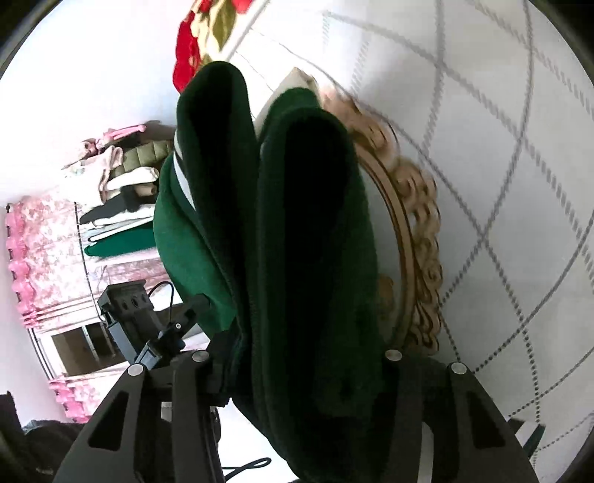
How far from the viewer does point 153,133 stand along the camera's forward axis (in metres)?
1.523

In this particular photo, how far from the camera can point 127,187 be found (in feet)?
4.020

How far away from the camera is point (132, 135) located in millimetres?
1280

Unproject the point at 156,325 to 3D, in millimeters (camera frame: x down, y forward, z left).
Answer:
(101, 248, 187)

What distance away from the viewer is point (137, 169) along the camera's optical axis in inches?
46.58

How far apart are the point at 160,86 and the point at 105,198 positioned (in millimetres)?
866

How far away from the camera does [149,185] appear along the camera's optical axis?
133.8cm

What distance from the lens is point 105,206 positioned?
1.163 meters

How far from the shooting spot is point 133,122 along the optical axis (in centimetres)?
121.2

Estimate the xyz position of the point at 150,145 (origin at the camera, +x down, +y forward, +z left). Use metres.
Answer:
(-0.770, 1.284, 1.078)

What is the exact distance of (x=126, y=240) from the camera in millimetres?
1284

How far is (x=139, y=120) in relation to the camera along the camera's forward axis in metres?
1.234

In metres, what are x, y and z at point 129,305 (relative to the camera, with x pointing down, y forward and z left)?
(0.075, 0.235, 0.223)
